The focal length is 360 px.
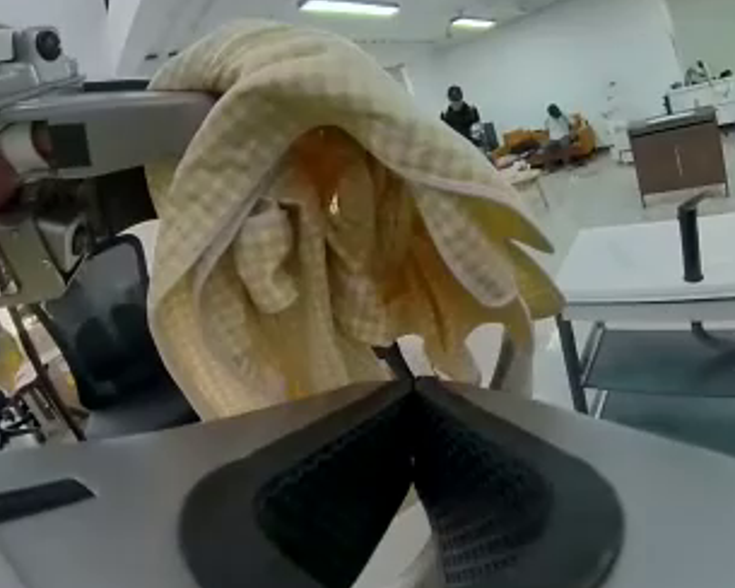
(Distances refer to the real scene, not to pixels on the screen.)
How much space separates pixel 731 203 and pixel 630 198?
1051 millimetres

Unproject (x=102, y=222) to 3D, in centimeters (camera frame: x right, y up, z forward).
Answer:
(-15.7, 3.4, 19.3)

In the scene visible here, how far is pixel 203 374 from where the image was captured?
0.154 m

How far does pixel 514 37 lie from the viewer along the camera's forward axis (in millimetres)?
4109

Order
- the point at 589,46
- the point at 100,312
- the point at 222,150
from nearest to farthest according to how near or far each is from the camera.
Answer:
the point at 222,150 < the point at 100,312 < the point at 589,46

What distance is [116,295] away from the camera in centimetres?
141.8

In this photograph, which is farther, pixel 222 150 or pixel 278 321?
pixel 278 321

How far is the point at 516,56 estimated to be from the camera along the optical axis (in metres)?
4.223

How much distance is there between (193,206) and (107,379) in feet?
5.452

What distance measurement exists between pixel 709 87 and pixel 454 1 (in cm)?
363.1

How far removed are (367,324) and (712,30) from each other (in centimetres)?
614.6

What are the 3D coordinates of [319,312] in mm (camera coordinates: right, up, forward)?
(-21, -8, 165)

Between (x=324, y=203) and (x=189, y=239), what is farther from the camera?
(x=324, y=203)

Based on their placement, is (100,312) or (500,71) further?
(500,71)

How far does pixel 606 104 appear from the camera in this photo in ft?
12.732

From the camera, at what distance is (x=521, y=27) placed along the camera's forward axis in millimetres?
3986

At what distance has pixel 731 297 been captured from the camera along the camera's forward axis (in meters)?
0.568

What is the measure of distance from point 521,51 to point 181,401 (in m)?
5.568

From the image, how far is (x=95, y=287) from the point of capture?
136.5cm

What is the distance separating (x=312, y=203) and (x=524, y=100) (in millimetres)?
5637

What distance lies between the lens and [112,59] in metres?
2.395

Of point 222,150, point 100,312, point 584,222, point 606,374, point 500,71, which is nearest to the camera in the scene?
point 222,150

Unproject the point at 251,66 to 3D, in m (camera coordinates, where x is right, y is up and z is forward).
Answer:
(-0.046, 0.081, 0.116)
